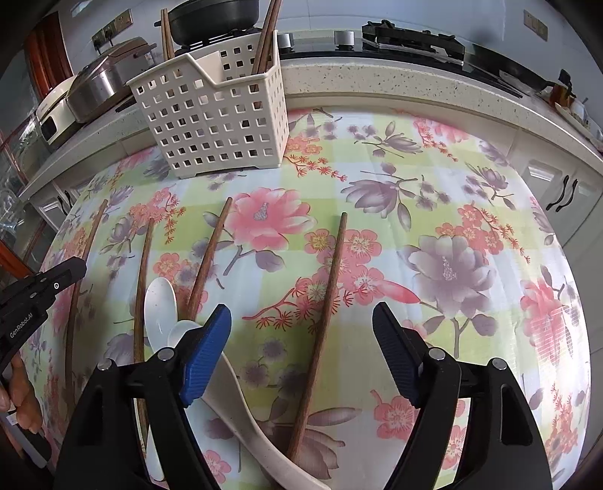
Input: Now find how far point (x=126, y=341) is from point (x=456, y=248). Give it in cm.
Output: ~29.1 cm
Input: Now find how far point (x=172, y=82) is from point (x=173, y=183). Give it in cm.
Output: ~13.7 cm
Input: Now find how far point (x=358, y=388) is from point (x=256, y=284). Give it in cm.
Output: ~10.1 cm
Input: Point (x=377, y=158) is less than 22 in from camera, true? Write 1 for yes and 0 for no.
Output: 1
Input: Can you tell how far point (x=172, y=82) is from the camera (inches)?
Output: 5.9 in.
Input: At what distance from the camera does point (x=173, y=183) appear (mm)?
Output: 258 mm from the camera.
